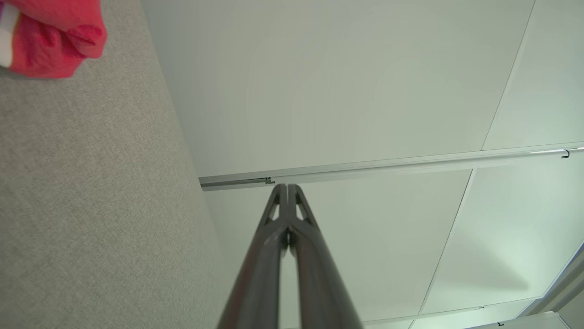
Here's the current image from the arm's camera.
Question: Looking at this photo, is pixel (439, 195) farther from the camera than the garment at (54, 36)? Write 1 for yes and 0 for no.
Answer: 1

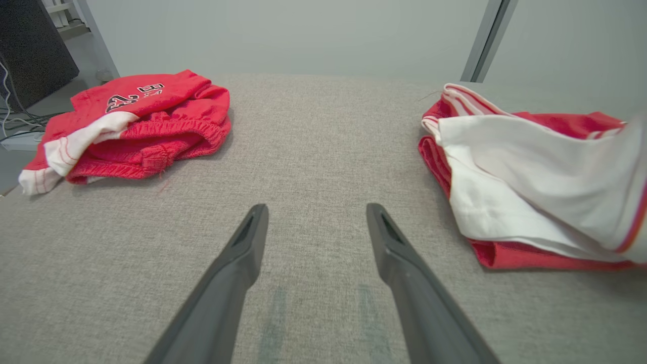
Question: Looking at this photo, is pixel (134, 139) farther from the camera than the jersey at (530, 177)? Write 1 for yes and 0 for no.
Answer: 1

